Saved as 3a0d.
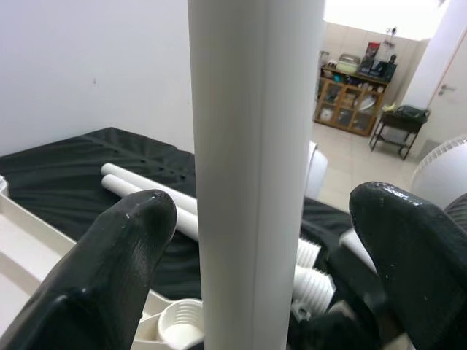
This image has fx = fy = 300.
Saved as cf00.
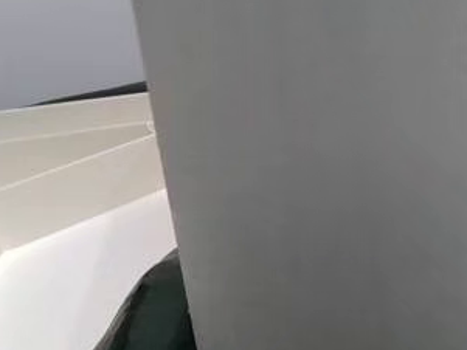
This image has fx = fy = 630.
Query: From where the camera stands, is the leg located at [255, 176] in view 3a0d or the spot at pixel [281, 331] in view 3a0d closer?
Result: It's the leg located at [255, 176] in view 3a0d.
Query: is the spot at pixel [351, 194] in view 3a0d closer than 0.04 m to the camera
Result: no
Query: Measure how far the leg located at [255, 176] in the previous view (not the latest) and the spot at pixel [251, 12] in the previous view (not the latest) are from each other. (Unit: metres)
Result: About 0.042 m apart.
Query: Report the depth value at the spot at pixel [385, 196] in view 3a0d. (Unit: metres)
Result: I'd say 0.085 m.
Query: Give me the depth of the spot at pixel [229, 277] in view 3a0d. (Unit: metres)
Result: Depth: 0.102 m.
